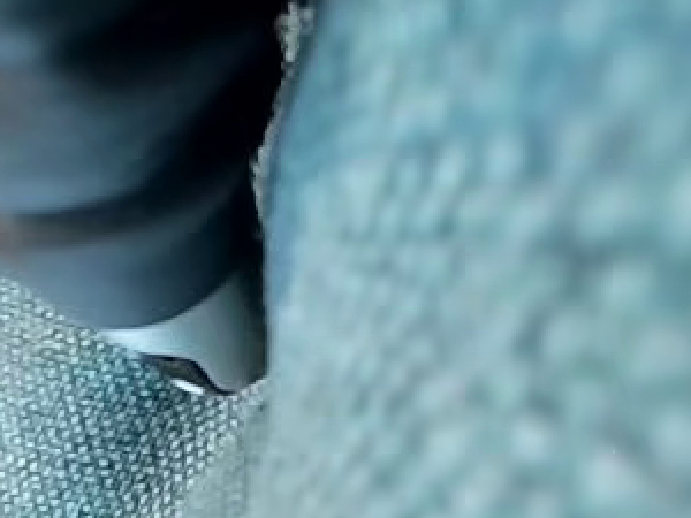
Prompt: From where the camera sits, does the spot at pixel (x=21, y=222) lie nearer than the spot at pixel (x=81, y=489)? Yes or no?
Response: yes

Prompt: What's nearer the camera in this picture, the spot at pixel (x=438, y=387) or the spot at pixel (x=90, y=291)?
Response: the spot at pixel (x=438, y=387)

Prompt: Not the pixel distance, the real one: how far is the spot at pixel (x=111, y=208) from the spot at pixel (x=21, y=222)?
Response: 0.4 in

Prompt: The spot at pixel (x=33, y=355) to the spot at pixel (x=81, y=489), how far?
Response: 0.8 in

Prompt: Report the depth value at the spot at pixel (x=111, y=208).
Response: 2.6 in

Prompt: What's the depth to the spot at pixel (x=33, y=355)?
Response: 3.9 in

Prompt: distance the spot at pixel (x=203, y=210) and the spot at pixel (x=90, y=291)
Response: 0.6 in

Prompt: How far is the spot at pixel (x=203, y=210) from me, looking through this camera?
Response: 2.7 in

